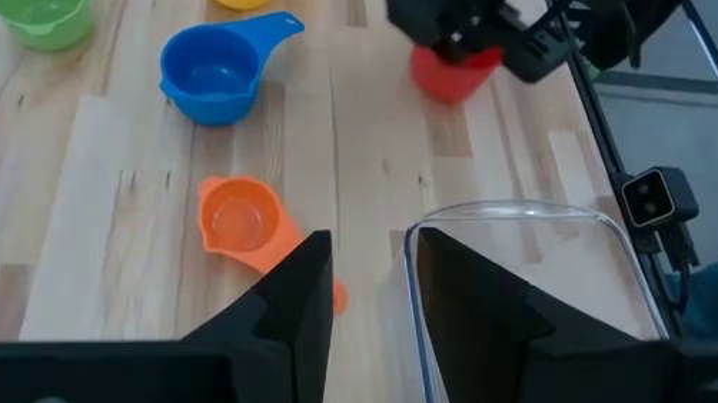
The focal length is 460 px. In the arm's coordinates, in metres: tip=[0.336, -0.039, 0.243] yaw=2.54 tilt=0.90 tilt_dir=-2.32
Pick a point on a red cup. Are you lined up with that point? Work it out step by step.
Red cup: pixel (449, 80)
Where the gripper would land if lowered straight down: (283, 378)
Gap right in the picture ≈ 0.136 m
Gap up in the picture ≈ 0.250 m
Picture right, in the arm's axes = (cos(yaw), sin(yaw)) = (cos(2.54), sin(2.54)) = (-0.824, 0.566)
Picture up, in the arm's axes = (-sin(yaw), cos(yaw)) = (-0.566, -0.824)
Move = gap right · picture right + gap up · picture up = 0.136 · (-0.824, 0.566) + 0.250 · (-0.566, -0.824) = (-0.254, -0.129) m
Goal = tip + move = (0.336, -0.039) + (-0.254, -0.129) = (0.082, -0.168) m
Length of the move = √((-0.254)² + (-0.129)²) = 0.285 m
Lined up (within 0.02 m)? 0.285 ≥ 0.02, so no
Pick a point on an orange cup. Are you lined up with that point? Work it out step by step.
Orange cup: pixel (249, 230)
Where the gripper would land if lowered straight down: (283, 378)
Gap right in the picture ≈ -0.032 m
Gap up in the picture ≈ 0.102 m
Picture right, in the arm's axes = (cos(yaw), sin(yaw)) = (cos(2.54), sin(2.54)) = (-0.824, 0.566)
Picture up, in the arm's axes = (-sin(yaw), cos(yaw)) = (-0.566, -0.824)
Move = gap right · picture right + gap up · picture up = -0.032 · (-0.824, 0.566) + 0.102 · (-0.566, -0.824) = (-0.031, -0.102) m
Goal = tip + move = (0.336, -0.039) + (-0.031, -0.102) = (0.305, -0.141) m
Length of the move = √((-0.031)² + (-0.102)²) = 0.107 m
Lined up (within 0.02 m)? 0.107 ≥ 0.02, so no
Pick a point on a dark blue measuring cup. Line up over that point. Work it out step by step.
Dark blue measuring cup: pixel (218, 52)
Where the gripper would land if lowered straight down: (283, 378)
Gap right in the picture ≈ -0.075 m
Gap up in the picture ≈ 0.261 m
Picture right, in the arm's axes = (cos(yaw), sin(yaw)) = (cos(2.54), sin(2.54)) = (-0.824, 0.566)
Picture up, in the arm's axes = (-sin(yaw), cos(yaw)) = (-0.566, -0.824)
Move = gap right · picture right + gap up · picture up = -0.075 · (-0.824, 0.566) + 0.261 · (-0.566, -0.824) = (-0.086, -0.258) m
Goal = tip + move = (0.336, -0.039) + (-0.086, -0.258) = (0.250, -0.297) m
Length of the move = √((-0.086)² + (-0.258)²) = 0.272 m
Lined up before the move (within 0.02 m)? 0.272 ≥ 0.02, so no
